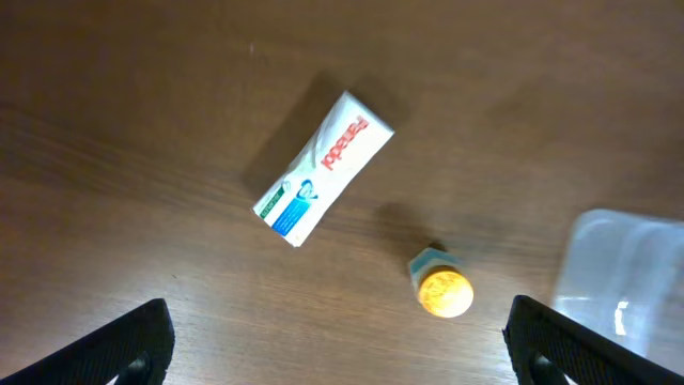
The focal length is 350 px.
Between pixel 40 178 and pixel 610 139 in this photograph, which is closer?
pixel 610 139

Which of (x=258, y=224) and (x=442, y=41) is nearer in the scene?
(x=442, y=41)

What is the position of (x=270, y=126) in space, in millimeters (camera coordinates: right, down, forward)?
(-65, -59, 307)

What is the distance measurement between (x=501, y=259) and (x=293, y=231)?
0.190 m

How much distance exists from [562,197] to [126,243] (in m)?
0.404

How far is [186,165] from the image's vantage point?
0.315m

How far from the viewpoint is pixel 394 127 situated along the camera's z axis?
0.996 ft

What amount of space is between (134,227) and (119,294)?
0.233 ft

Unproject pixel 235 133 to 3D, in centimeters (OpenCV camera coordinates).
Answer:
(-9.6, -5.4, 30.9)

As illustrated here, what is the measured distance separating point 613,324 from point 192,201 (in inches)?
16.04

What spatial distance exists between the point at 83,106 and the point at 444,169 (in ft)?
1.078

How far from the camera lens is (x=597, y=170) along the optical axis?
0.301m

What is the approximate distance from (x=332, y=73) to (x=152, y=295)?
27.1 cm

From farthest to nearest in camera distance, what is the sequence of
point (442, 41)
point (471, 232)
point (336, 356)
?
1. point (336, 356)
2. point (471, 232)
3. point (442, 41)

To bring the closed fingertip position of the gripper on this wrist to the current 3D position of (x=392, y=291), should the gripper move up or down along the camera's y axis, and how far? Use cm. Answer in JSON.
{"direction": "down", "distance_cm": 5.8}

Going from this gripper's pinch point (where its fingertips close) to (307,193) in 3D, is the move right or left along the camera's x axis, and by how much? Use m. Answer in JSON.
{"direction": "left", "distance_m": 0.028}

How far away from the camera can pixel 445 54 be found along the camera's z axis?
0.962ft

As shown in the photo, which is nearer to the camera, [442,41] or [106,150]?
[442,41]

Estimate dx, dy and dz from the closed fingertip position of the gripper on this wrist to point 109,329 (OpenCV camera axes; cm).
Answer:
(-4.9, -0.5, -2.2)

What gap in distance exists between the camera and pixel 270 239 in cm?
32.1

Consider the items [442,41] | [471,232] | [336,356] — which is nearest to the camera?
[442,41]

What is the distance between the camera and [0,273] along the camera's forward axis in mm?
337

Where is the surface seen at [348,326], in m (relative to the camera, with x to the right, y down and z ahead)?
(0.005, 0.127, 0.331)

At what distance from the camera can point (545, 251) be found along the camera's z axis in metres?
0.313

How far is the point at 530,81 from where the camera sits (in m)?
0.294

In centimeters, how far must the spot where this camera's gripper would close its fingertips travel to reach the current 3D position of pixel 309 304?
24.6

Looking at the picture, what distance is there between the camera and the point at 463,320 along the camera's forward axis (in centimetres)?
32.5
